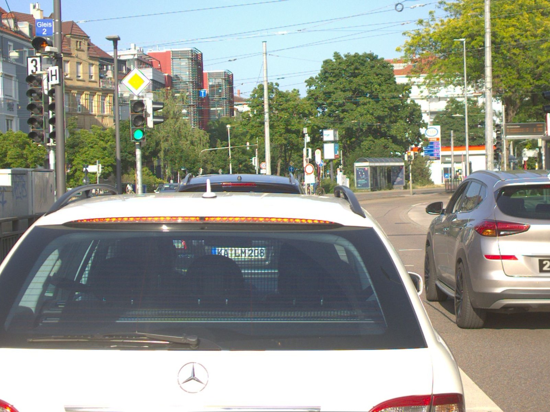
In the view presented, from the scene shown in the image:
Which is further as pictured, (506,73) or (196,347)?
(506,73)

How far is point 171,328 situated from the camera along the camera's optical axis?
11.1 feet

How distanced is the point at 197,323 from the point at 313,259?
434 millimetres

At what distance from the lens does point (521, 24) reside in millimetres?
67846

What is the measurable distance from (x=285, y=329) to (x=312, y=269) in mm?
199

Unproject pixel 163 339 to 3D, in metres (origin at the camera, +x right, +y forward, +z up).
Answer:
(-0.32, 3.36, -0.38)

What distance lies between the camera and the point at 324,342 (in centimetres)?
345

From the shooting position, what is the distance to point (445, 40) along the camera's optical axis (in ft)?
229

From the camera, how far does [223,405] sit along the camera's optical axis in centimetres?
330

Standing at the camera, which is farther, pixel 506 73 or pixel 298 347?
pixel 506 73

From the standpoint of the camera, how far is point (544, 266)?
11131mm

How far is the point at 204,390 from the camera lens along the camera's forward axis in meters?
3.28

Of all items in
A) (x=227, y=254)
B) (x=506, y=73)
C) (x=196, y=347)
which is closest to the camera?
(x=196, y=347)

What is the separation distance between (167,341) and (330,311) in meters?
0.57

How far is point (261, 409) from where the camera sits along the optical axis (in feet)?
10.9

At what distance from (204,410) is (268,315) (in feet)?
1.12

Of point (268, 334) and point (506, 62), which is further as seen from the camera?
point (506, 62)

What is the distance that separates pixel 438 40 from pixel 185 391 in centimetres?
6836

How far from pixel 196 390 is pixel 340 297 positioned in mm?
576

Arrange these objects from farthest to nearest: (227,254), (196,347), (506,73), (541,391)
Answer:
(506,73) > (541,391) > (227,254) > (196,347)

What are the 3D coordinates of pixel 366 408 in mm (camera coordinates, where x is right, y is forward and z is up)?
(258, 3326, -569)

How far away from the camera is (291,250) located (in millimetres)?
3692

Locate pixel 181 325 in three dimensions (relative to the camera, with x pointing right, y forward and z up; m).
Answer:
(-0.28, 3.50, -0.35)
